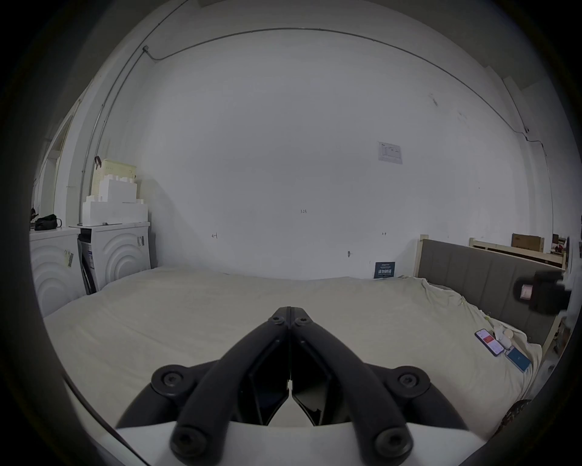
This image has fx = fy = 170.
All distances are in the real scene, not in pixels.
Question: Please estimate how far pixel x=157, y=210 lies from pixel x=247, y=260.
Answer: The distance is about 0.941m.

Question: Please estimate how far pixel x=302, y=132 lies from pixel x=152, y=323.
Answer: The distance is about 1.397m.

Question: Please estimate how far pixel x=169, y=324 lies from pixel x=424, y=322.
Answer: The distance is about 1.005m.

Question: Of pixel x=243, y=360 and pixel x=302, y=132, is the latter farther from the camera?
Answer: yep

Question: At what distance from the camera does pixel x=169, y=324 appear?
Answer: 0.471m.

